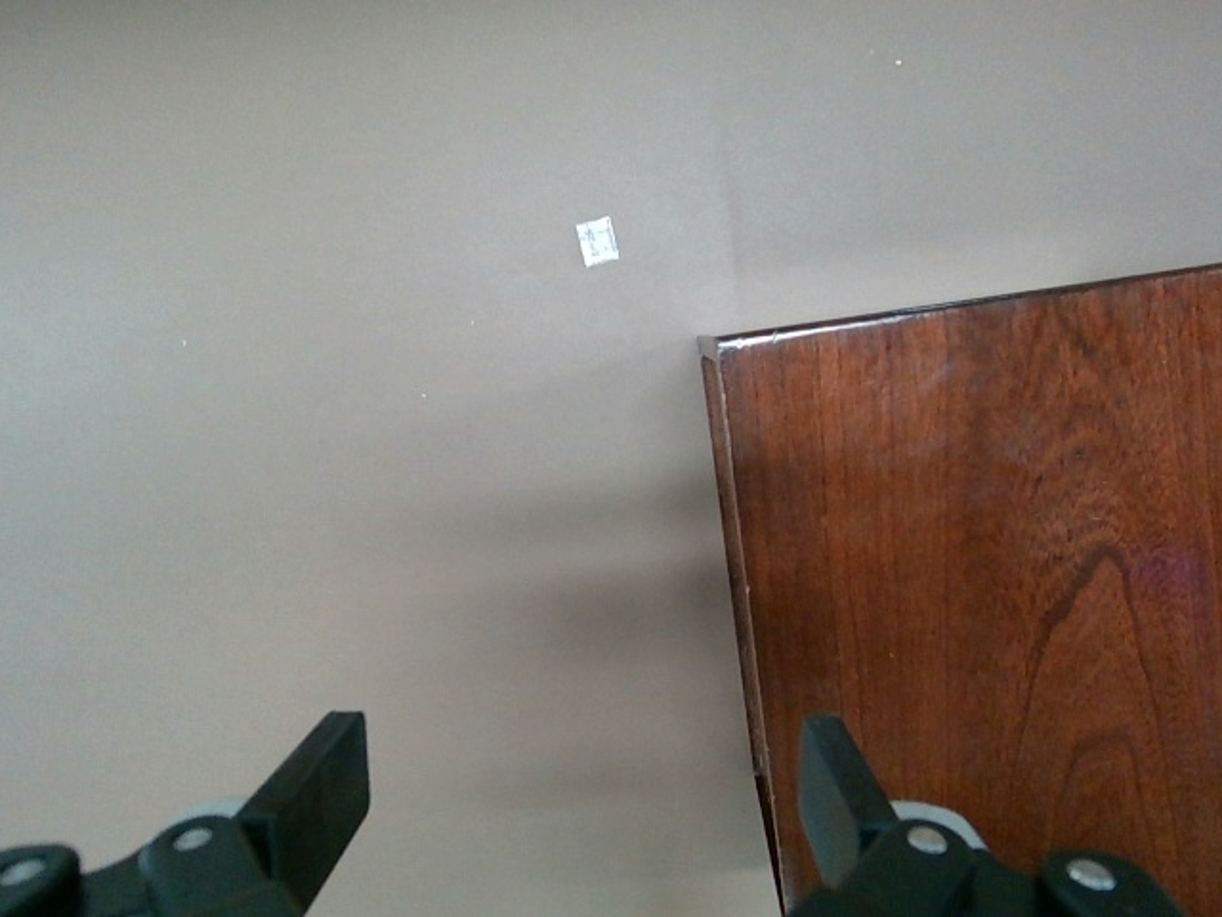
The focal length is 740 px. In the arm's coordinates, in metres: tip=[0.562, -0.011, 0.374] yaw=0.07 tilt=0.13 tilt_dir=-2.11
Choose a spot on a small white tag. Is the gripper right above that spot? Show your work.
Small white tag: pixel (598, 241)
Spot straight below the gripper: (642, 449)
Error right in the picture ~ -0.029 m
Error up in the picture ~ 0.147 m
Picture right, in the arm's axes = (cos(yaw), sin(yaw)) = (cos(0.07), sin(0.07)) = (0.998, 0.070)
Picture up, in the arm's axes = (-sin(yaw), cos(yaw)) = (-0.070, 0.998)
Move = error right * picture right + error up * picture up = -0.029 * (0.998, 0.070) + 0.147 * (-0.070, 0.998) = (-0.039, 0.145) m
Target = tip + move = (0.562, -0.011) + (-0.039, 0.145) = (0.523, 0.134) m
Distance to move = sqrt((-0.039)**2 + 0.145**2) = 0.150 m
Lined up (within 0.02 m)? 0.150 >= 0.02, so no
